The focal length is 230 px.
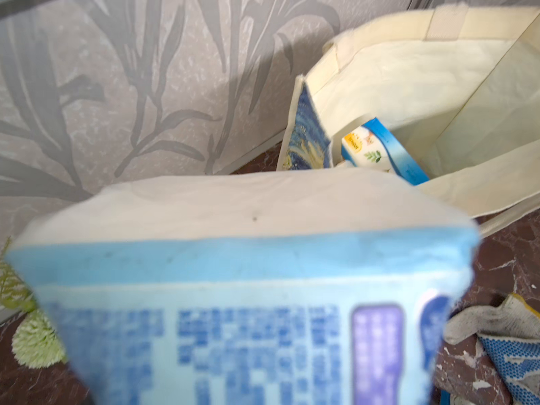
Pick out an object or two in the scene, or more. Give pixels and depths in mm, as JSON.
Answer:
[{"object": "cream bag", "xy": [429, 70], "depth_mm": 343}]

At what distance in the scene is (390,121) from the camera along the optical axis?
0.41 metres

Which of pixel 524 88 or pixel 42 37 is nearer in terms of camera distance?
pixel 42 37

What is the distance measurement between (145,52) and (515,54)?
1.567 feet

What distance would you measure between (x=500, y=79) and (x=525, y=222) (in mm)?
323

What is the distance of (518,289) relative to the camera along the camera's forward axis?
17.08 inches

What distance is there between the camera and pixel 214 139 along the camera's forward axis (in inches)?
18.62

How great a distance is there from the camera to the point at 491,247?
0.46 m

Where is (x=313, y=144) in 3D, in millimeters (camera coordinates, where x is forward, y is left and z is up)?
(236, -44, 56)

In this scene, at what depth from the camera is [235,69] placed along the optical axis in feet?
1.27

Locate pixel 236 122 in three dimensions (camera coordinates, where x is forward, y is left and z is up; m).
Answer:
(0.476, 0.072, 0.159)

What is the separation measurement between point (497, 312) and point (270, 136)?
0.55 meters

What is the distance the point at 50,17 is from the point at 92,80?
2.52 inches

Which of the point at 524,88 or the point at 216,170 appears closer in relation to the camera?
the point at 524,88

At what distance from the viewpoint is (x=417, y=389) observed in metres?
0.06

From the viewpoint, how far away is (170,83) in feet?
1.09

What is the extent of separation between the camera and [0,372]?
1.227 feet

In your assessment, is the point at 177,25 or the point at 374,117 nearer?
the point at 177,25
